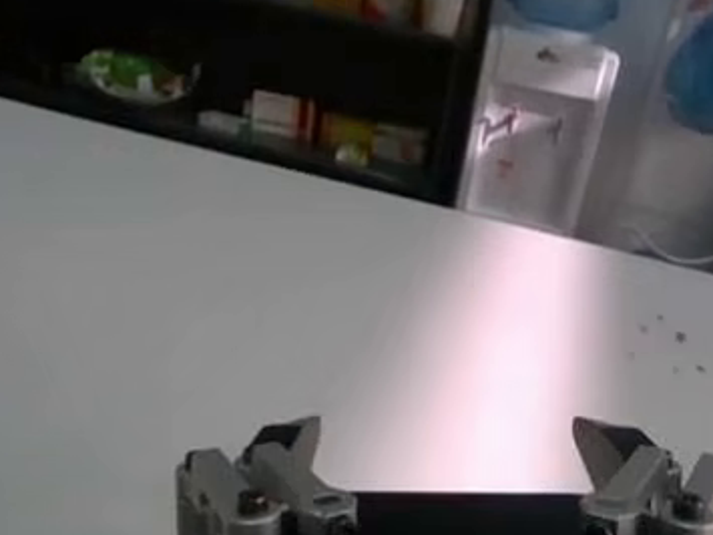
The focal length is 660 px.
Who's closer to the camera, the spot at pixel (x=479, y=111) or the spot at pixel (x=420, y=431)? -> spot at pixel (x=420, y=431)
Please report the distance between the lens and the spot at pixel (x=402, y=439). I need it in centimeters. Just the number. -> 35.9
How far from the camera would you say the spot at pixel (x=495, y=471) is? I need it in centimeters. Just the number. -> 34.3
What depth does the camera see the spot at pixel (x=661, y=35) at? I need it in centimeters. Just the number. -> 147.8
